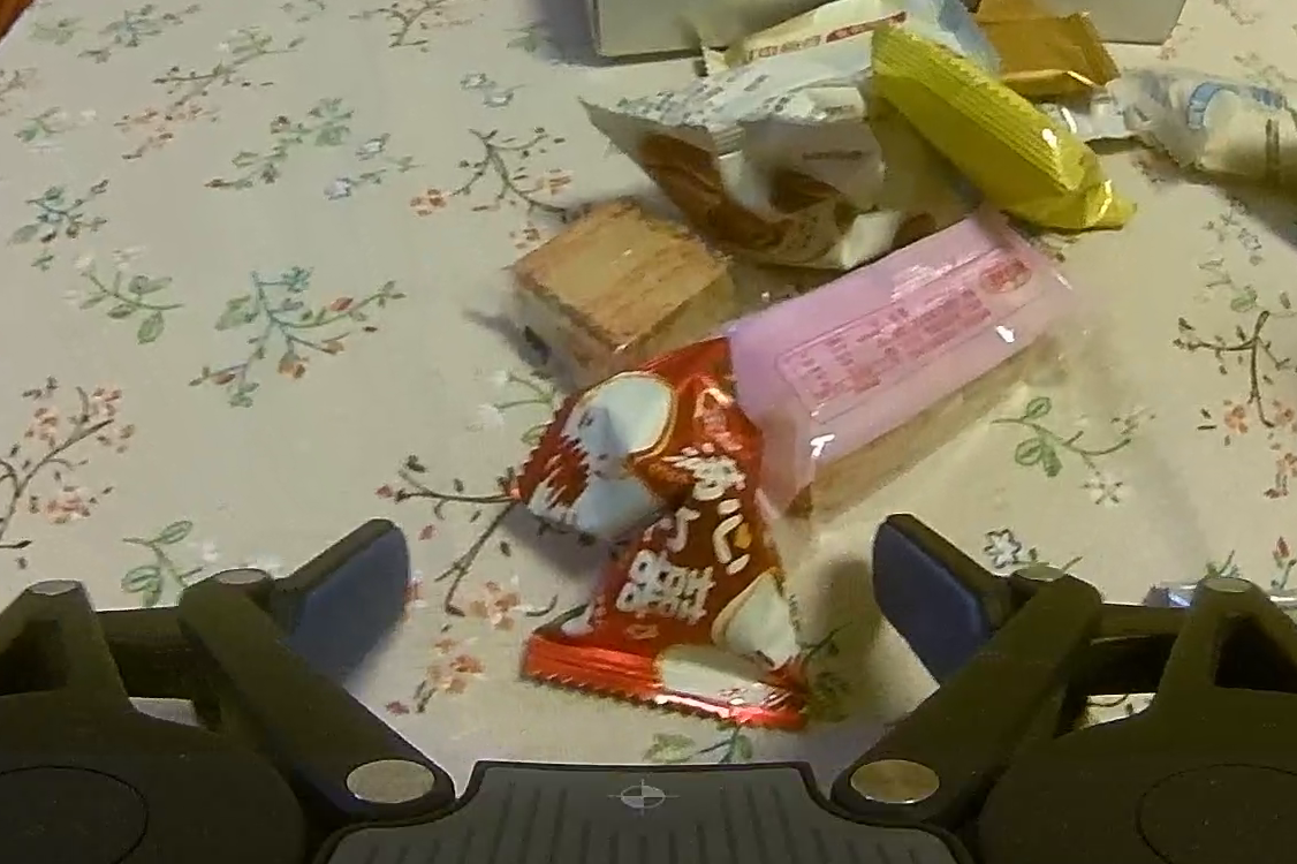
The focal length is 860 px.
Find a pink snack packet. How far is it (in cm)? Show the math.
Pixel: (846, 362)
Endpoints: (842, 275), (929, 408)
Span in the image = sqrt((929 - 842)^2 + (408 - 275)^2) = 159 px
Real span ≈ 3.4 cm
Depth = focal length * real span / span in the image = 860 * 3.4 / 159 = 18.4 cm
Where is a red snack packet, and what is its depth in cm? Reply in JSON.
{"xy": [691, 622], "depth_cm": 14.2}
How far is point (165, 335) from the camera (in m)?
0.20
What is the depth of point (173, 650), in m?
0.08
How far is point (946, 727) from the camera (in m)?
0.07
